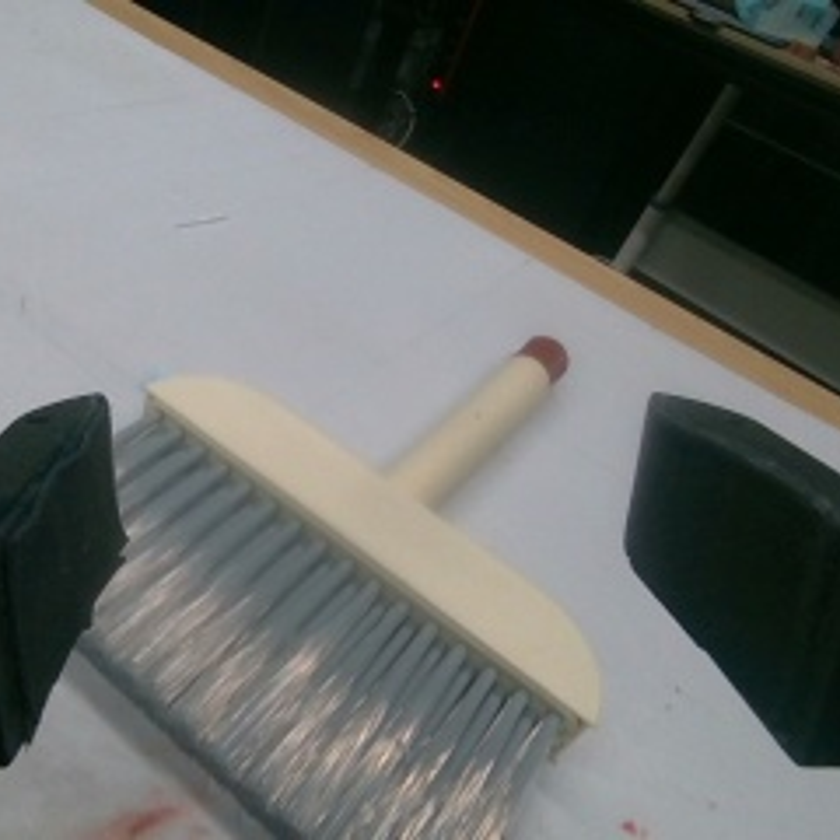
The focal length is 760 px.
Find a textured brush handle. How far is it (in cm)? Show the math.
Pixel: (498, 407)
Opposite edges: (463, 402), (503, 441)
Size in pixels = √((503 - 463)² + (441 - 402)²) = 56 px
True size ≈ 2.1 cm
Depth = focal length × true size / size in pixels = 760 × 2.1 / 56 = 28.5 cm
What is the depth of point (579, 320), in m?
0.41
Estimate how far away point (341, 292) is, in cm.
35.9
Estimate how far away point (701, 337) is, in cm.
47.9
